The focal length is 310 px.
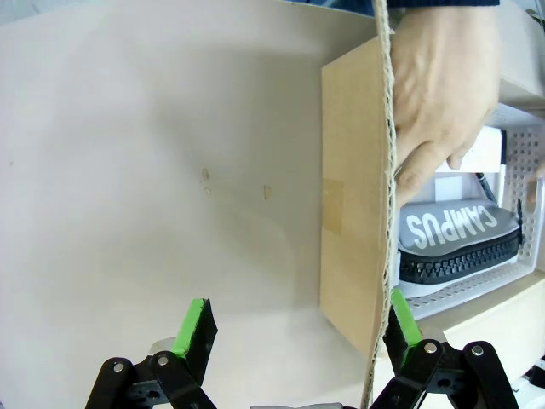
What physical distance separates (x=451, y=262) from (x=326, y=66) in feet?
0.74

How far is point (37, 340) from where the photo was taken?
235 mm

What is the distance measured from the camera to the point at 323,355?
0.33 m

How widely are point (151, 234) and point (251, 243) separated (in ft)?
0.30

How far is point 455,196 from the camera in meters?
0.35

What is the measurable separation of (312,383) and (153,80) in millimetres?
368

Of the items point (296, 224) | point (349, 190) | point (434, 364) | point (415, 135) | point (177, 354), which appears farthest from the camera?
point (296, 224)

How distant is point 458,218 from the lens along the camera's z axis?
310 millimetres

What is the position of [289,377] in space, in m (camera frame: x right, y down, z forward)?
(0.020, 0.194, 0.322)

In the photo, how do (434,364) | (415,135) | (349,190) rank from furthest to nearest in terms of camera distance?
(349,190) > (415,135) > (434,364)

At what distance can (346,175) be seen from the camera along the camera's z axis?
0.25 meters

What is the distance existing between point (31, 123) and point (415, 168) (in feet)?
1.07

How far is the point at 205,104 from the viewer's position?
0.26 meters

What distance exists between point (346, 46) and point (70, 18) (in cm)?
27.7

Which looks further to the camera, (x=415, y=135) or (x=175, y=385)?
(x=415, y=135)

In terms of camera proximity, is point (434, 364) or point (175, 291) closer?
point (434, 364)

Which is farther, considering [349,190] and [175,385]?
[349,190]

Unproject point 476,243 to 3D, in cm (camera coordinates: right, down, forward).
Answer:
(22.2, 3.7, 28.4)

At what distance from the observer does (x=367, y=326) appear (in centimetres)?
22.3

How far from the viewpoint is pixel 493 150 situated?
12.99 inches

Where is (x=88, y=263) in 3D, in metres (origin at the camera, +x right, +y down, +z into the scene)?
(-0.168, 0.050, 0.244)

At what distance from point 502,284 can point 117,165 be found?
46.3 cm

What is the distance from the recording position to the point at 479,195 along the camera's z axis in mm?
358
